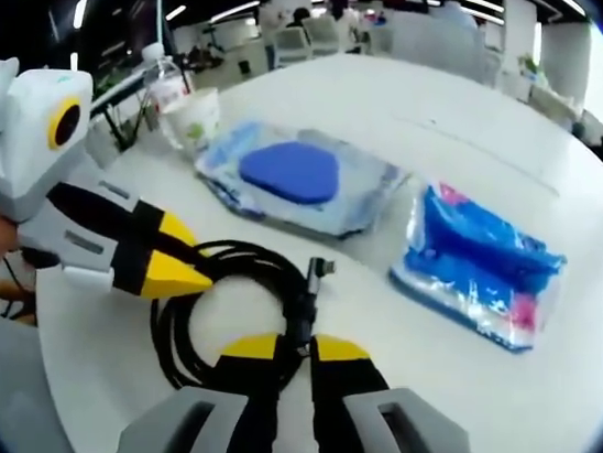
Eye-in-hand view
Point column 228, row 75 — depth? 3637 mm
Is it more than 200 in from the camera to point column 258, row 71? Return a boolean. false
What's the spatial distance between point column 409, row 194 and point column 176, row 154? 318 mm
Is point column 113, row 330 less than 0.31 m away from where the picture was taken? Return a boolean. true
